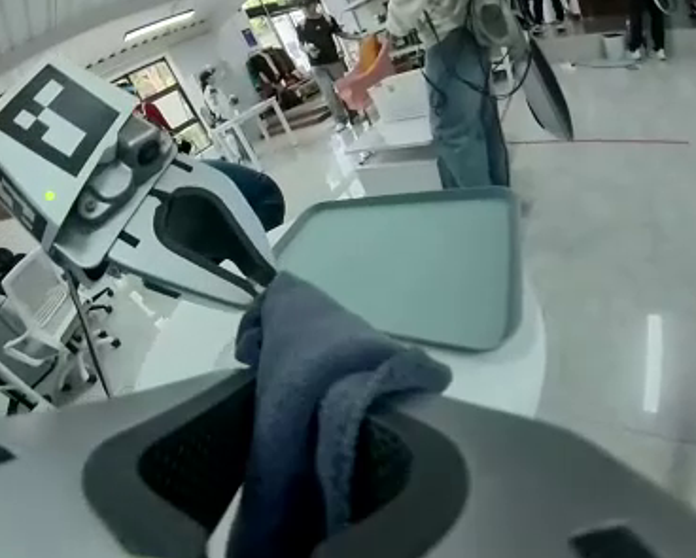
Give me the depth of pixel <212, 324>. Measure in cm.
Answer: ~37.3 cm.
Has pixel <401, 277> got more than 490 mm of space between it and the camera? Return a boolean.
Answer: False
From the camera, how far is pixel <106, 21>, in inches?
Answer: ~64.0 in.
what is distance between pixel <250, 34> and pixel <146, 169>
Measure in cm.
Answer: ~506.6 cm.
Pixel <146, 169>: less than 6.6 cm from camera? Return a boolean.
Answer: False
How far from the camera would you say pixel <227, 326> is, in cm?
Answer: ~36.0 cm.
